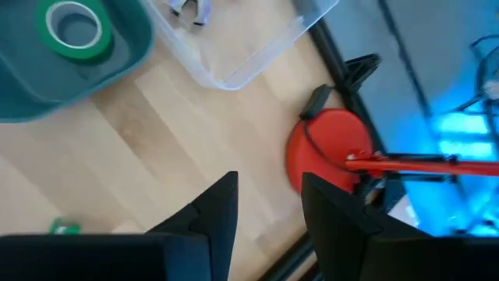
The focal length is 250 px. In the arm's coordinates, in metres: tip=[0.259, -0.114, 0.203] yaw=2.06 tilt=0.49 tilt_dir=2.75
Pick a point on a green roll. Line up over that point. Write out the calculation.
Green roll: pixel (76, 28)
Where the gripper would land: (189, 146)
Offset right in the image ~ -0.115 m
Offset up in the image ~ 0.125 m
Image right, in the arm's axes = (cos(yaw), sin(yaw)) = (cos(2.06), sin(2.06)) = (-0.470, 0.883)
Image up, in the arm's axes = (-sin(yaw), cos(yaw)) = (-0.883, -0.470)
Move = offset right * image right + offset up * image up = -0.115 * (-0.470, 0.883) + 0.125 * (-0.883, -0.470) = (-0.056, -0.160) m
Target = tip + move = (0.259, -0.114) + (-0.056, -0.160) = (0.203, -0.274) m
Distance to move = sqrt((-0.056)**2 + (-0.160)**2) = 0.170 m
Already lined up (within 0.02 m)? 0.170 >= 0.02, so no
